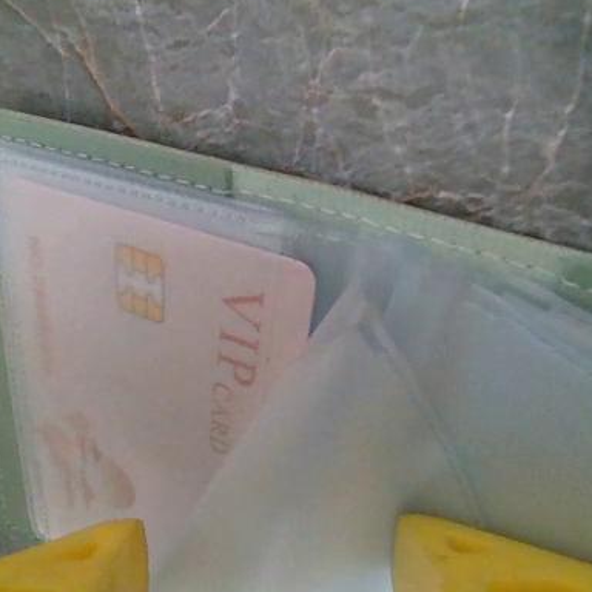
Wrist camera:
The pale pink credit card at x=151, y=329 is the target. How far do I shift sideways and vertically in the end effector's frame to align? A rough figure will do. left: 2 centimetres; up: 3 centimetres
